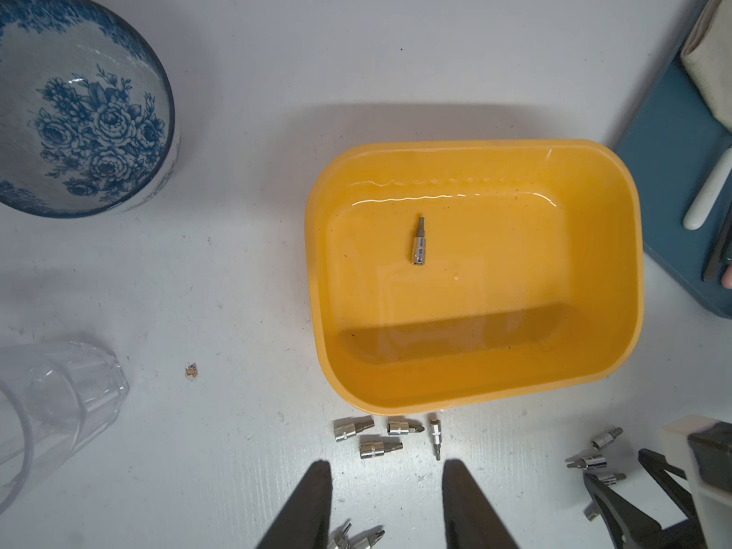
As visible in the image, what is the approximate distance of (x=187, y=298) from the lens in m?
0.234

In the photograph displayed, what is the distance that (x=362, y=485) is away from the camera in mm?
263

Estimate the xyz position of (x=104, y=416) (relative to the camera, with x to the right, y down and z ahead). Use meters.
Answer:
(-0.175, 0.088, 0.197)

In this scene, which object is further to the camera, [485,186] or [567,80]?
[567,80]

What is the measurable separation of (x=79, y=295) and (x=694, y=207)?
555 mm

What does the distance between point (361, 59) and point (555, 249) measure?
0.778 feet

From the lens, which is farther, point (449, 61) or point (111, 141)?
point (449, 61)

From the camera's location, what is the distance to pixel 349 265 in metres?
0.260

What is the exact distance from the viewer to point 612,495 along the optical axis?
253mm

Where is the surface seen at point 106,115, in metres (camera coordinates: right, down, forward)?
(-0.181, -0.103, 0.213)

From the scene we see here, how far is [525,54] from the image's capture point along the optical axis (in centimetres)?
30.2

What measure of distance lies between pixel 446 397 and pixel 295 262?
0.487 feet

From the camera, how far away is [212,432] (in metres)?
0.238

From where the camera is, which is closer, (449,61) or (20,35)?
(20,35)

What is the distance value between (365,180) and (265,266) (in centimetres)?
10.2

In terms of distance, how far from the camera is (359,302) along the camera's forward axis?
261 millimetres

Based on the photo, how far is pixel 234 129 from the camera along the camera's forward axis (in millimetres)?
244

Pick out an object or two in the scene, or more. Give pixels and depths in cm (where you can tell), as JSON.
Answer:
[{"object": "blue-patterned bowl", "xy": [49, 110], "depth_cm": 20.1}, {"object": "clear glass", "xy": [2, 427]}]
